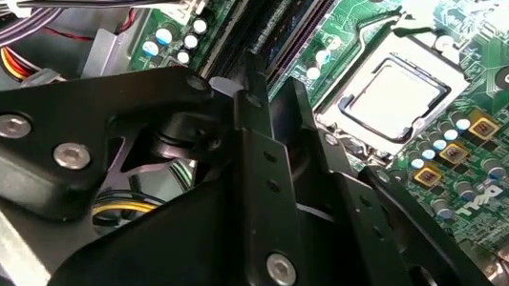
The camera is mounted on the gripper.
Q: How much jaw opening does the processor socket require, in meters? No need to be exact. Leave out the unit.
A: 0.05
Q: From this vantage point, how far off is the processor socket, in meters? No need to be exact. Leave out the unit.
A: 0.17
